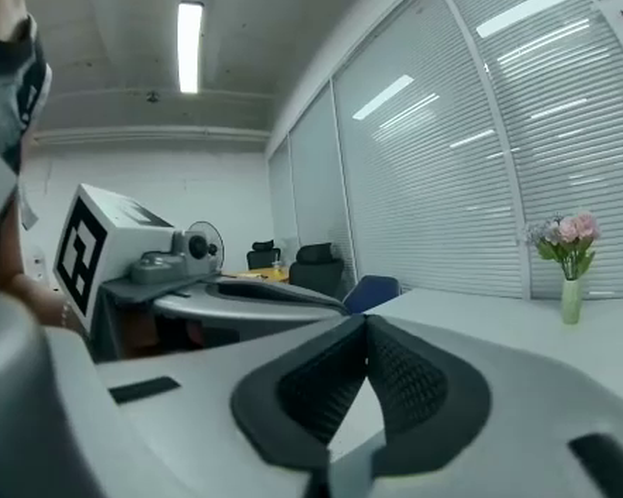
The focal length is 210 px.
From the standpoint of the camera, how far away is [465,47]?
1.614ft

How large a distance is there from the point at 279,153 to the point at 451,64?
2560 millimetres

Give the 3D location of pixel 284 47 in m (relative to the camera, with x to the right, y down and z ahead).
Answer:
(-0.539, -2.618, 2.145)

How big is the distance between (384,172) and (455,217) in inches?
20.39

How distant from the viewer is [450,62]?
1.911 ft

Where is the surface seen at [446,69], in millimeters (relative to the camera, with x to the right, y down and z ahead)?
(567, -803, 614)

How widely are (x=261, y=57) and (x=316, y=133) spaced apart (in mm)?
1829

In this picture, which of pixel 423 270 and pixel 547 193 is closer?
pixel 547 193

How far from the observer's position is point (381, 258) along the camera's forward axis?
4.184 ft

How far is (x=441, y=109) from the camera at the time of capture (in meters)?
0.697

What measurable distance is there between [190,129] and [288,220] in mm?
2049

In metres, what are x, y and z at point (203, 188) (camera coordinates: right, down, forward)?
(-1.752, -0.902, 3.292)

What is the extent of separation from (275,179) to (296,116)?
1169mm

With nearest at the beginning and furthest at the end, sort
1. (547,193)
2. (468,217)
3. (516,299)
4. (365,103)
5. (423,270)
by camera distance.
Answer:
(547,193)
(516,299)
(468,217)
(423,270)
(365,103)

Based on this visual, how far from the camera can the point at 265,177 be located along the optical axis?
3.524 metres

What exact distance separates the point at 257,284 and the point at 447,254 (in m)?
0.934

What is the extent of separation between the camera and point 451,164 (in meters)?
0.728

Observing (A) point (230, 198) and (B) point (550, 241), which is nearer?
(B) point (550, 241)

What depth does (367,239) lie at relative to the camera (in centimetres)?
137.4

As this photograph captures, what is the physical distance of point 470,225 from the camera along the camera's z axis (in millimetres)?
713

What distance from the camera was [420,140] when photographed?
843 millimetres

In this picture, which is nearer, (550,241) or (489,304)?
(550,241)

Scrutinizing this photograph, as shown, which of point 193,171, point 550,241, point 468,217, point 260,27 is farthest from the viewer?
point 193,171
